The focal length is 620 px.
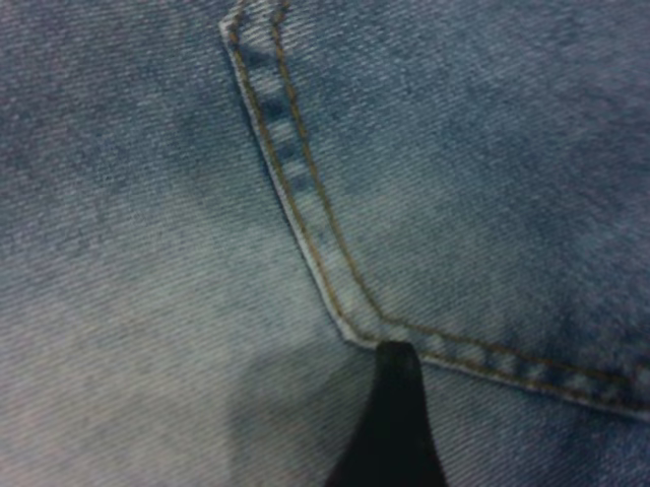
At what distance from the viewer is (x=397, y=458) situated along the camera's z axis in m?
0.085

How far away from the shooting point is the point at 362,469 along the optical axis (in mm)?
82

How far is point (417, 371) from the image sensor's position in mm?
112

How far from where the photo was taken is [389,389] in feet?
0.342
